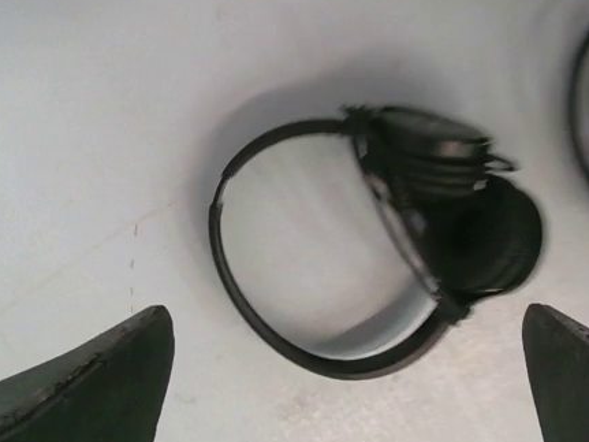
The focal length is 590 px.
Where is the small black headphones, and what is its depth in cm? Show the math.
Position in the image: (463, 222)
Edge pixels: (243, 316), (490, 138)
Apparent size = √((490 - 243)² + (316 - 138)²) = 304 px
Real size ≈ 17.0 cm
Distance from the camera = focal length × real size / apparent size = 590 × 17.0 / 304 = 33.0 cm
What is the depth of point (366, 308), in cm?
36.8
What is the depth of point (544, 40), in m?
0.371
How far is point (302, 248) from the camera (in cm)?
35.4
